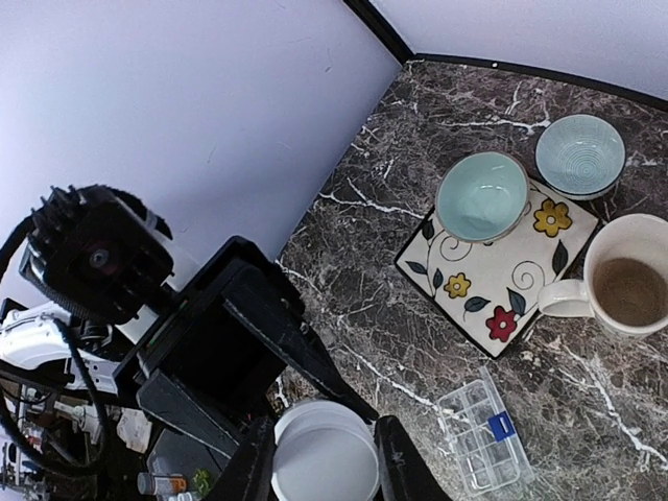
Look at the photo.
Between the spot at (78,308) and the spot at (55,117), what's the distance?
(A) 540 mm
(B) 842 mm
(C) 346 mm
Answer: A
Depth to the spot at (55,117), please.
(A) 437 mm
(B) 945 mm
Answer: A
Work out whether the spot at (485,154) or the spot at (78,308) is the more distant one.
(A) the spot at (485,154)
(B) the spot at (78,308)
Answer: A
